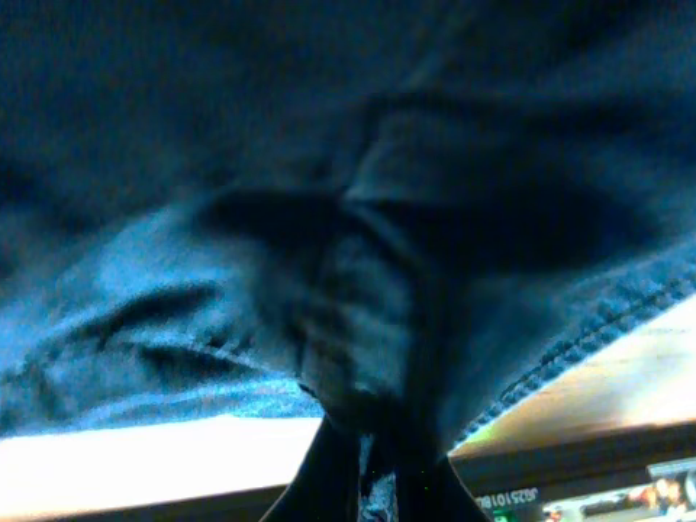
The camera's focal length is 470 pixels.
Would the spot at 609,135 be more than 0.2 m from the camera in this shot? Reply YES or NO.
NO
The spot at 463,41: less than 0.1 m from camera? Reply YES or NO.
YES
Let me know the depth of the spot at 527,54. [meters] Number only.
0.065
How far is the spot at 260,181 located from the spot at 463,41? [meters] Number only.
0.038
